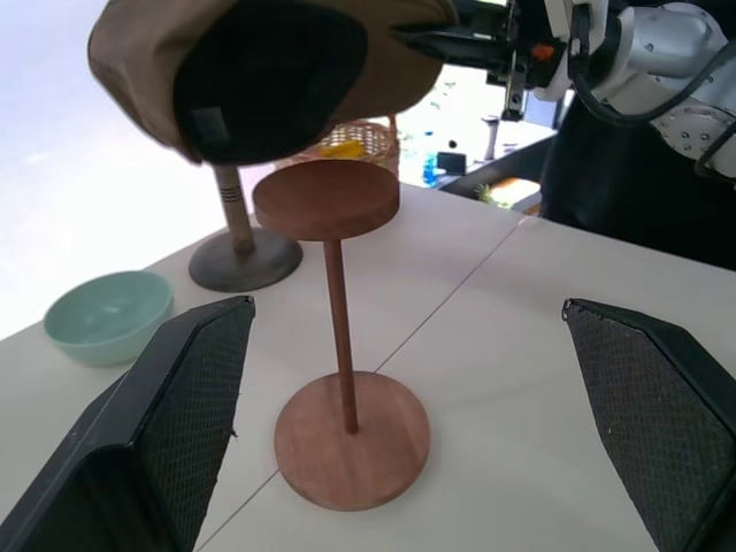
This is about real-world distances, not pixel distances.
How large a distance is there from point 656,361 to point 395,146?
0.718 meters

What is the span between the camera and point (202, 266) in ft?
1.983

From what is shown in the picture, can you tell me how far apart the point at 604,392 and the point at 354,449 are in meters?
0.308

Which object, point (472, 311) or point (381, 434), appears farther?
point (472, 311)

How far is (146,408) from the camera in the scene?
0.061 m

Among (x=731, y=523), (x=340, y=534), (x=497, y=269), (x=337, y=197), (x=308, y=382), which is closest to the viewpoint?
(x=731, y=523)

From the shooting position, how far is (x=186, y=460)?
6.9cm

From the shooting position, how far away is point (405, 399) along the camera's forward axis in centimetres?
40.8

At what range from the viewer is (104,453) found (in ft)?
0.184

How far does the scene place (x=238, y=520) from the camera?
0.327 metres

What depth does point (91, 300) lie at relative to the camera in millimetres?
515

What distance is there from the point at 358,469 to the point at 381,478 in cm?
1.9

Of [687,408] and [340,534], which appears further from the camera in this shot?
[340,534]

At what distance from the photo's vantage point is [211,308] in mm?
89

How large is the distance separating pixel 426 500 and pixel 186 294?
0.393m

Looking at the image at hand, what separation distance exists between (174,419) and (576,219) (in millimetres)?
795

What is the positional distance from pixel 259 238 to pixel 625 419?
0.605 m

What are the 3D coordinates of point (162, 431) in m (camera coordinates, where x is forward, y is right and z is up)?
(0.062, -0.028, -0.021)

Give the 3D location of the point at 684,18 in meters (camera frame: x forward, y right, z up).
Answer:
(0.296, 0.211, 0.174)

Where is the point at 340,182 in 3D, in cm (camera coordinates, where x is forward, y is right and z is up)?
(25.9, -1.5, 5.6)

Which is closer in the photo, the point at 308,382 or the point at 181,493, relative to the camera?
the point at 181,493

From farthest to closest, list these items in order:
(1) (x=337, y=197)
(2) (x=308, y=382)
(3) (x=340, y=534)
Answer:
(2) (x=308, y=382) → (3) (x=340, y=534) → (1) (x=337, y=197)

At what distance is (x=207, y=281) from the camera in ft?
1.904
